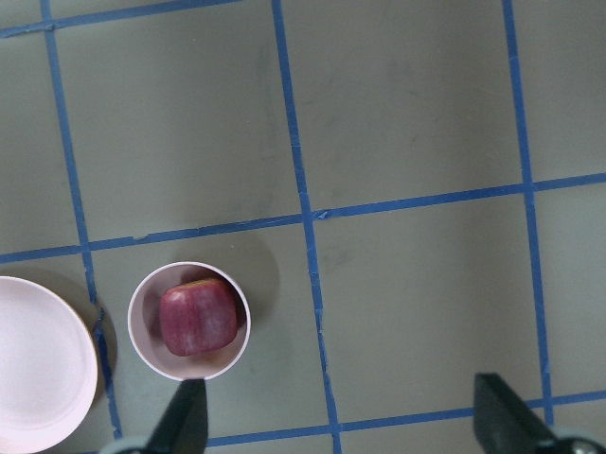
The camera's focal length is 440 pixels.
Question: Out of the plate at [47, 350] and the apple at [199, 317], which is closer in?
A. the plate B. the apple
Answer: B.

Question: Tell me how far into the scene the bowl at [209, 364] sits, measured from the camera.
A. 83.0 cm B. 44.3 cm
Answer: B.

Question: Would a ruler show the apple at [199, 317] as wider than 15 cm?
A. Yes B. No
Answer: B.

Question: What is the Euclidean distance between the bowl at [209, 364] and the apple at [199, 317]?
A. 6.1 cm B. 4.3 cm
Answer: A.

